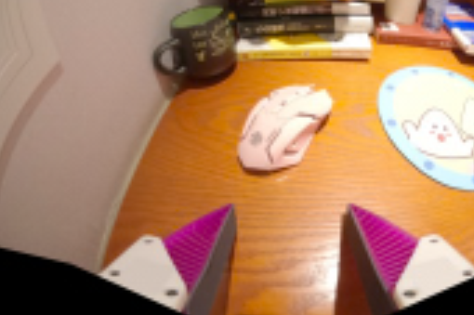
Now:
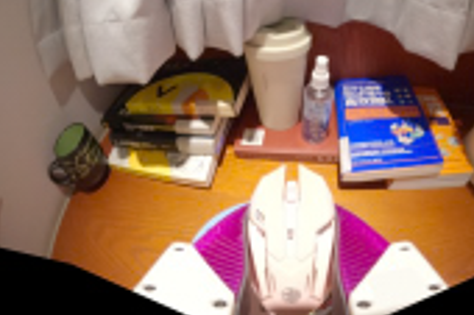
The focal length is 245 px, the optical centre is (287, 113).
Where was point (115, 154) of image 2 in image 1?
[244, 43]
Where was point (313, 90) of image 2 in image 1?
out of view
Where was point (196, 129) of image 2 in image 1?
[355, 9]
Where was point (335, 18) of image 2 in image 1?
out of view
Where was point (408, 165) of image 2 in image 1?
out of view
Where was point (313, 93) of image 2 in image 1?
out of view
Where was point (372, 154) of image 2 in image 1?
out of view
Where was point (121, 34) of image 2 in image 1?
out of view
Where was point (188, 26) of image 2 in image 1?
out of view
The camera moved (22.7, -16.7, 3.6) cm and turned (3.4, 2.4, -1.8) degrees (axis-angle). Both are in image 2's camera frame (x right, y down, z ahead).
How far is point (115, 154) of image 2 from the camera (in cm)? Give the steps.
In image 1: (244, 43)
Lens distortion: too large to triangulate
Depth by eye ≈ 35.3 cm
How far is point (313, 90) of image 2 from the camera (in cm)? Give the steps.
In image 1: out of view, so can't triangulate
Depth by eye ≈ 31.5 cm
